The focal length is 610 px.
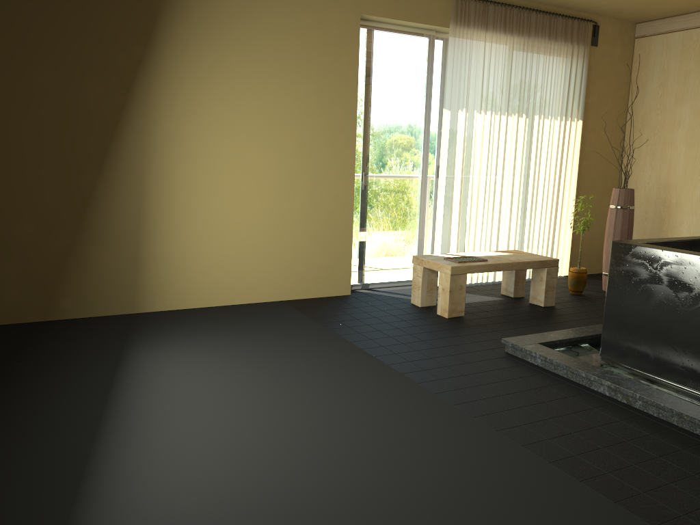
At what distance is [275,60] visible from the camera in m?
4.61

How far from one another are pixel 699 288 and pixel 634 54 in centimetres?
419

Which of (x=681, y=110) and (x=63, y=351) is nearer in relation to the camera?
(x=63, y=351)

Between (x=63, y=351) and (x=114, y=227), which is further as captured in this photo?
(x=114, y=227)

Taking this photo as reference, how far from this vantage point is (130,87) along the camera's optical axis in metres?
4.16

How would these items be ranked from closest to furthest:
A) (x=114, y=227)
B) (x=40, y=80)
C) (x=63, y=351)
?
(x=63, y=351), (x=40, y=80), (x=114, y=227)

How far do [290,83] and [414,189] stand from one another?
1560 mm

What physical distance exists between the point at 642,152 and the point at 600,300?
1.97 metres

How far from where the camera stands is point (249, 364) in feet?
11.3

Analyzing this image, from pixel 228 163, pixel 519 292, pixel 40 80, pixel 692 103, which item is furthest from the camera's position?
pixel 692 103

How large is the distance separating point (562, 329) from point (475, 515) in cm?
261

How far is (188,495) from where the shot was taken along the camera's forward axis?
6.92 feet

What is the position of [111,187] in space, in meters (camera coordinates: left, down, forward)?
(1.66, -0.45, 4.20)

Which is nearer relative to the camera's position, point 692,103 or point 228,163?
point 228,163

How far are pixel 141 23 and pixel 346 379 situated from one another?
2787 mm

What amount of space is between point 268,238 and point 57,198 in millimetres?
1533

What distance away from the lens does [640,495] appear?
87.1 inches

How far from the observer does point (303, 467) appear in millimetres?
2323

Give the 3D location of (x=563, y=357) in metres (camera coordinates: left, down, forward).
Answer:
(-1.23, 0.60, 3.50)

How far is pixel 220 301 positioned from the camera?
185 inches

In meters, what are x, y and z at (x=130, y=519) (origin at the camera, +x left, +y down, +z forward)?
(0.71, 0.86, 1.96)

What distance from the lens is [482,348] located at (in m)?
3.86

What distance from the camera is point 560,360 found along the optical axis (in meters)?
3.44
